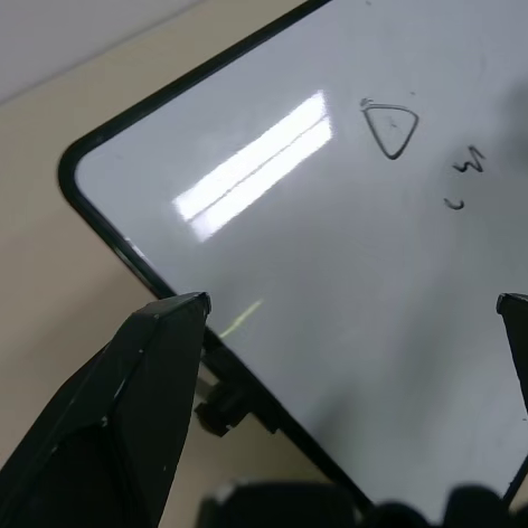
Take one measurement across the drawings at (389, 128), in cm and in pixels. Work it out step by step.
True size ≈ 1.9 cm
Edges: (362, 114), (408, 139)
Size in the image = √((408 − 362)² + (139 − 114)²) = 52 px
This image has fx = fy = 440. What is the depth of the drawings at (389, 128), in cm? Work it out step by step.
Depth = focal length × true size / size in the image = 440 × 1.9 / 52 = 16.1 cm
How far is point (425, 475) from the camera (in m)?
0.138
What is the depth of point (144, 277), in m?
0.121
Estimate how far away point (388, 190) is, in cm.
15.2
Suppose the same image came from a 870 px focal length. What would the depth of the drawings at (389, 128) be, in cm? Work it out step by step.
Depth = focal length × true size / size in the image = 870 × 1.9 / 52 = 31.8 cm
